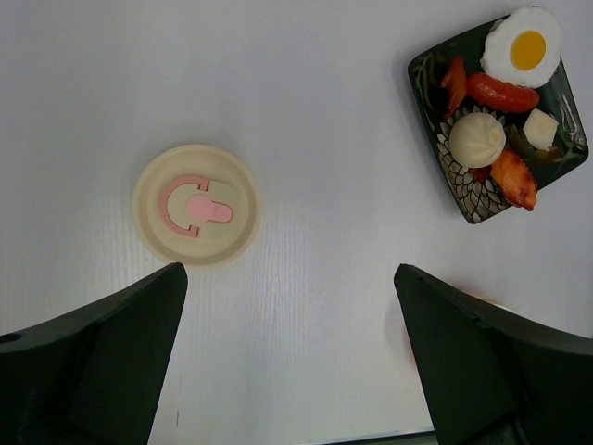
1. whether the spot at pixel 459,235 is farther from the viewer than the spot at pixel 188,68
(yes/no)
Yes.
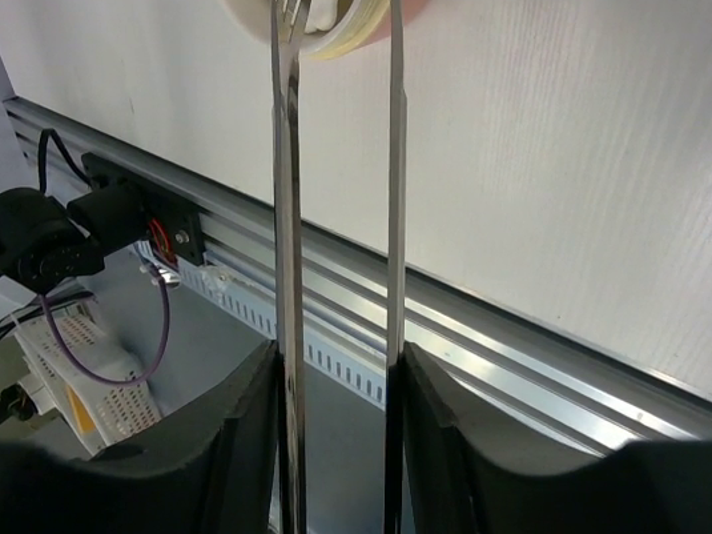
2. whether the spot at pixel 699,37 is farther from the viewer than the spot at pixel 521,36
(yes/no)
No.
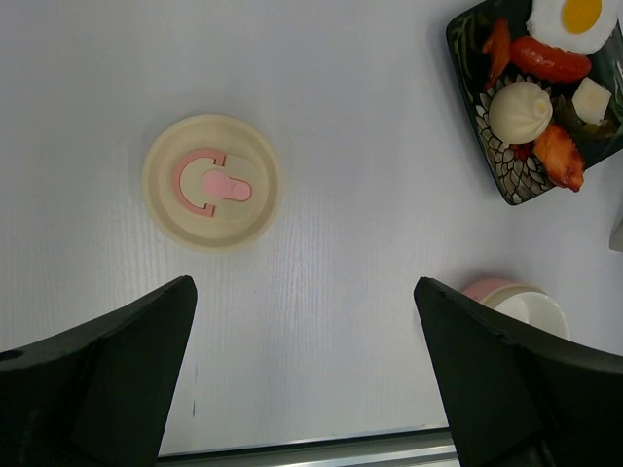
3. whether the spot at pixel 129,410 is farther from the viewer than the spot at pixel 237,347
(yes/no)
No.
